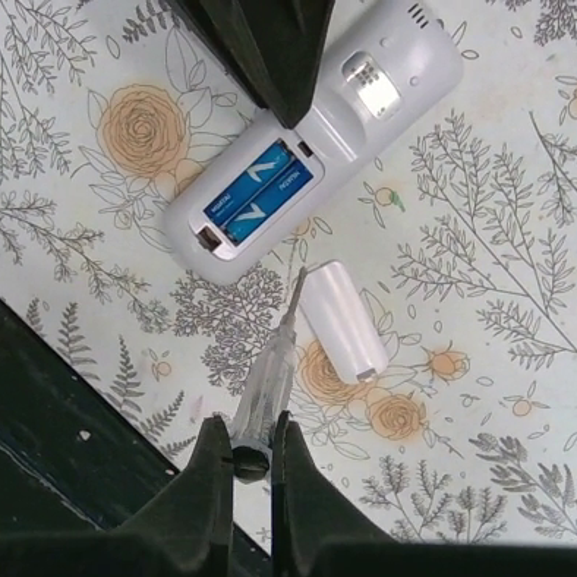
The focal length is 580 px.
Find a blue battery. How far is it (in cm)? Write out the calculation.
Location: (293, 179)
Opposite edges: (230, 238), (305, 167)
Size in pixels = √((305 - 230)² + (238 - 167)²) = 103 px
True size ≈ 4.4 cm
Depth = focal length · true size / size in pixels = 580 · 4.4 / 103 = 24.8 cm
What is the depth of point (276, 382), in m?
0.156
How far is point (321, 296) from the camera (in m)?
0.278
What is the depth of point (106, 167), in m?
0.265
